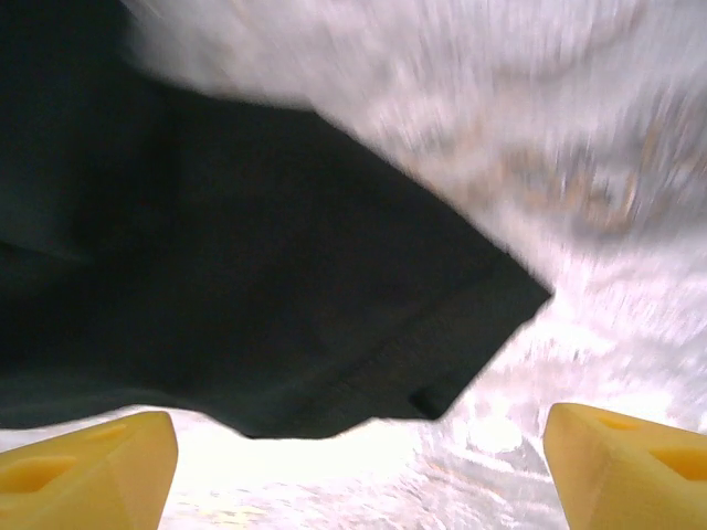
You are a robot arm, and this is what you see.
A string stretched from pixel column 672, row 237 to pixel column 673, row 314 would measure 27 mm.
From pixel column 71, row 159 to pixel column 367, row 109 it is 99 mm.
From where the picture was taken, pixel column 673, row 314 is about 151 mm away.
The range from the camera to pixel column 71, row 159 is 137 mm.
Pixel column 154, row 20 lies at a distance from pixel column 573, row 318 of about 185 mm.
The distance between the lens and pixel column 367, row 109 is 152 mm.
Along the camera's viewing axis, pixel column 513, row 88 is 147 mm out.
